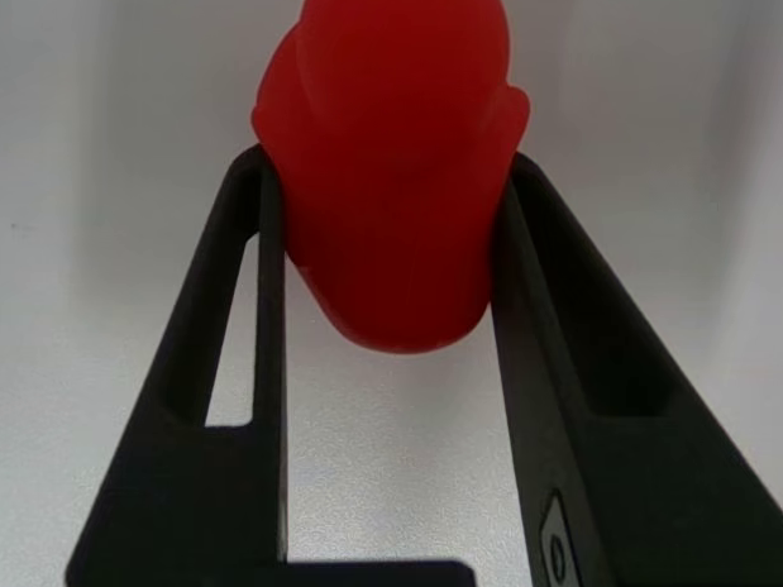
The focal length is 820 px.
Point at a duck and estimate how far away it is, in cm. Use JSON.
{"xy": [397, 132], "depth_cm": 9.5}
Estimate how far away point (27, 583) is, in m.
0.144
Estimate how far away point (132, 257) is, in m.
0.141
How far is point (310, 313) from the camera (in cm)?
14.2
